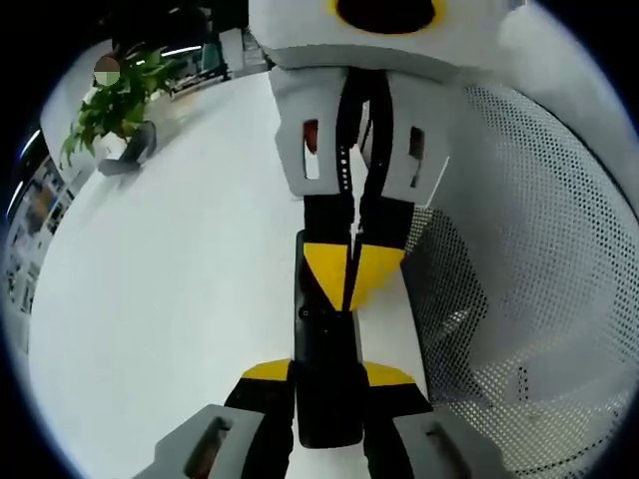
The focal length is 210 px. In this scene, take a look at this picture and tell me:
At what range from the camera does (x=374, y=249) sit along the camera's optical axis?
0.311ft

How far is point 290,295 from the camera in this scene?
0.152 meters

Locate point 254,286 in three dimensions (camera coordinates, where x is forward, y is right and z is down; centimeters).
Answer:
(15.5, -5.9, 2.3)

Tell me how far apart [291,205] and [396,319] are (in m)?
0.142

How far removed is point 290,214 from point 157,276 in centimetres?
15.2

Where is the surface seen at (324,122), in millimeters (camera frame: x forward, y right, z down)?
(72, -2, -53)

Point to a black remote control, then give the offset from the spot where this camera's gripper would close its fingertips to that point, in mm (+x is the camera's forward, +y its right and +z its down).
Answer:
(322, 344), offset (-11, -2, -1)

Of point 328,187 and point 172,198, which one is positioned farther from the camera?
point 172,198

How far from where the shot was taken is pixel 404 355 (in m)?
0.127

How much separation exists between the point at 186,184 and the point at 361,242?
275 millimetres

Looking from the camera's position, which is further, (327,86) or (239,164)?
(239,164)

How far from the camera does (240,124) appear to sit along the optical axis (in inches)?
13.23

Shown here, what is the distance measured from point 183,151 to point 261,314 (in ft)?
1.230

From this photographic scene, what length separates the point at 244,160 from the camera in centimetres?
25.3

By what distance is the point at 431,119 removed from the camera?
0.065m

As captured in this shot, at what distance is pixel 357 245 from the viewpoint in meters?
0.099

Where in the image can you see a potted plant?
(116, 100)

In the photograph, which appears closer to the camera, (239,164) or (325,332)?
(325,332)

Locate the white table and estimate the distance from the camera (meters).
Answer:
(181,289), 0.152 meters

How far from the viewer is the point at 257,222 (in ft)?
0.623
